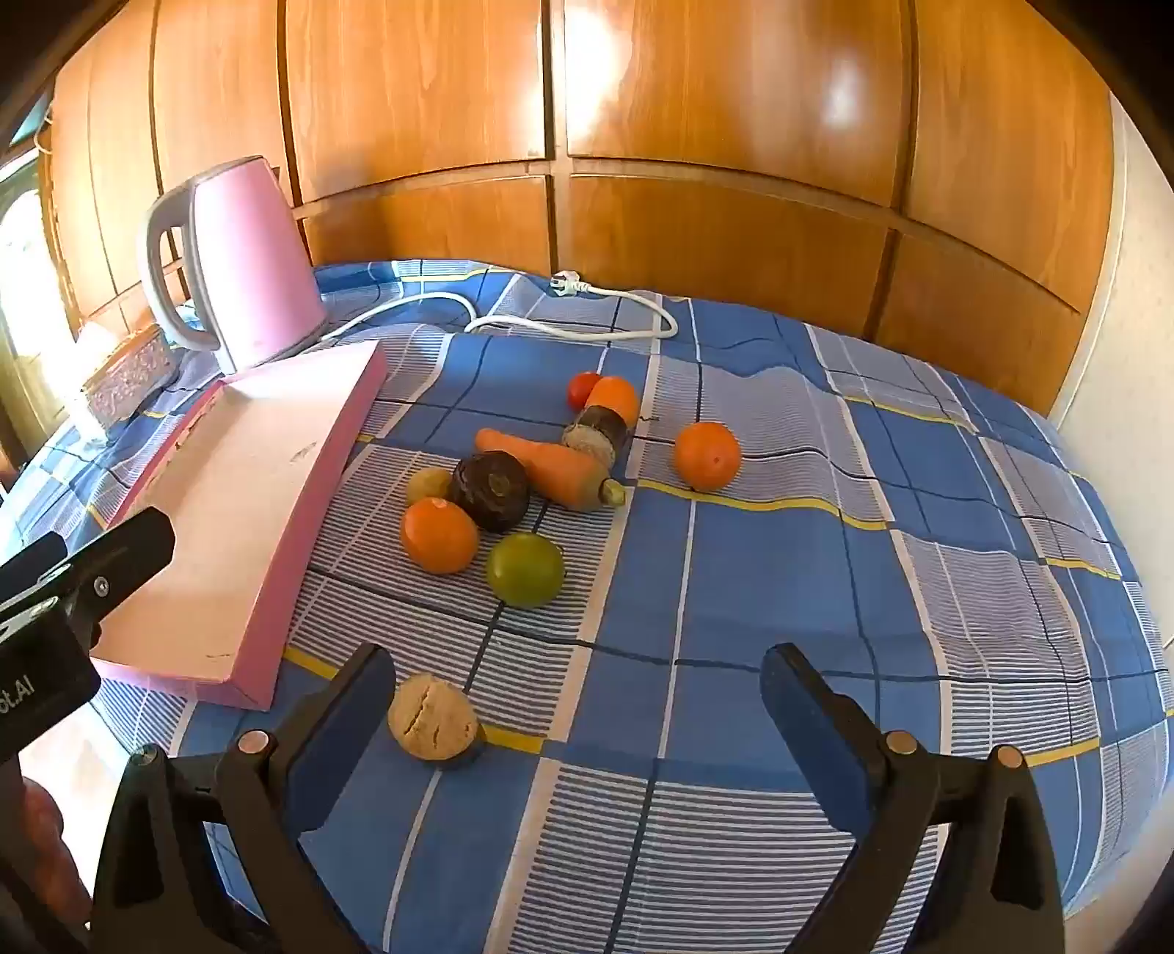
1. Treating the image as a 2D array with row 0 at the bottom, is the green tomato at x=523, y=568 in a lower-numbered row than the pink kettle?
yes
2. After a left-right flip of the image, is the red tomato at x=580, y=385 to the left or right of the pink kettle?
left
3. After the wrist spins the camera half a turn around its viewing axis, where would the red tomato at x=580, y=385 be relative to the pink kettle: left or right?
left
